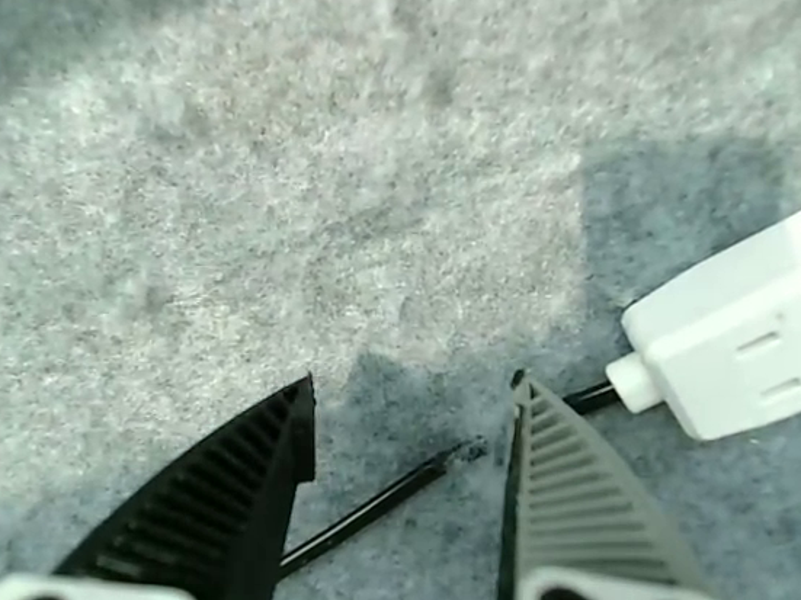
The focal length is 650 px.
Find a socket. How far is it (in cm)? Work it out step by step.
Location: (733, 340)
Opposite edges: (696, 265), (776, 420)
Size in the image = √((776 - 696)² + (420 - 265)²) = 174 px
Physical size ≈ 3.2 cm
Depth = focal length × physical size / size in the image = 650 × 3.2 / 174 = 12.0 cm
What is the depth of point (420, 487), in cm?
15.5
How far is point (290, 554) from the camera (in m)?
0.164
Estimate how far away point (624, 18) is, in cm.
11.4
